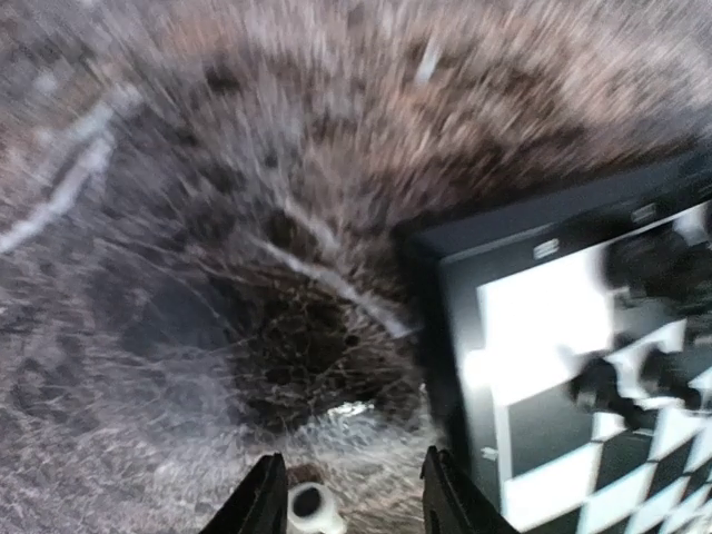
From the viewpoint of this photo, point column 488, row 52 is 0.078 metres away.
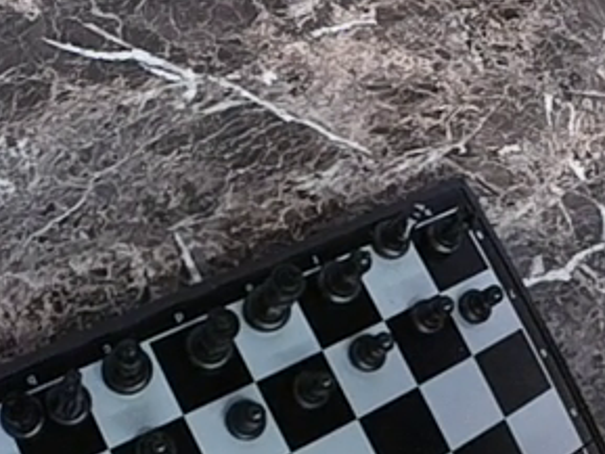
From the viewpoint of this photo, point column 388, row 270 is 0.315 metres away.
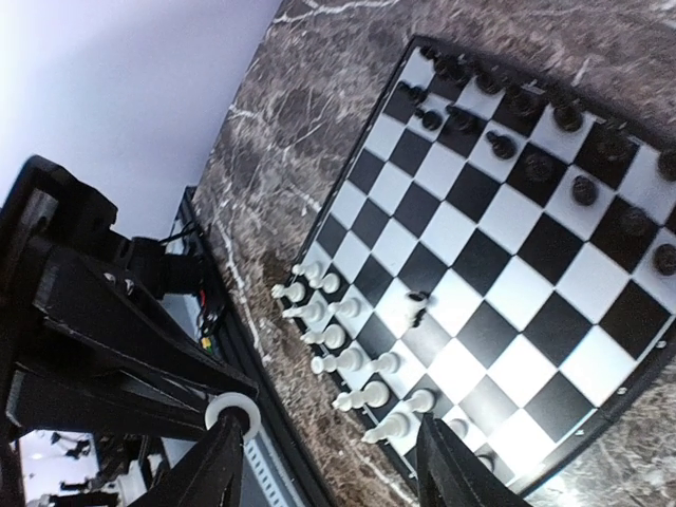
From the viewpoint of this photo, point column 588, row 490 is 0.146 metres away.
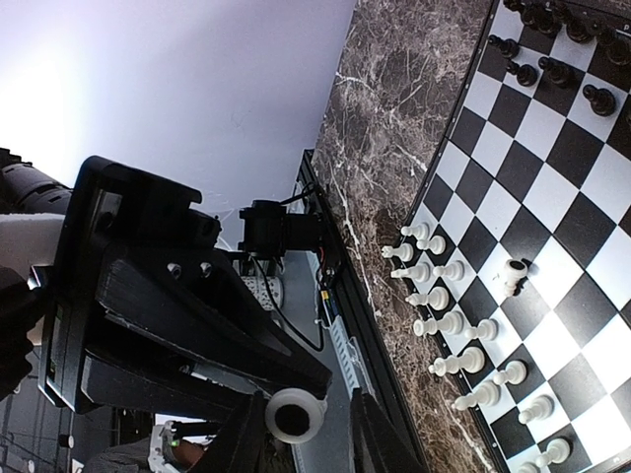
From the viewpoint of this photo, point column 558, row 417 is 0.143 metres away.
